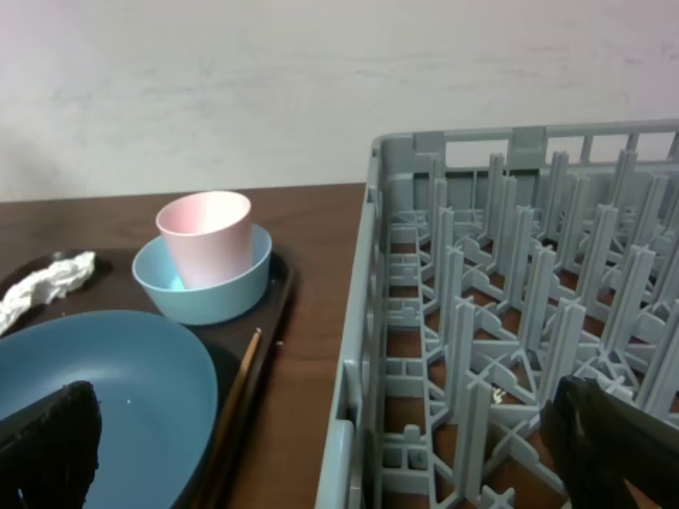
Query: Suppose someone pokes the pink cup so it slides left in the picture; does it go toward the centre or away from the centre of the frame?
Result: away from the centre
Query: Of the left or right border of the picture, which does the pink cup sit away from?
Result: right
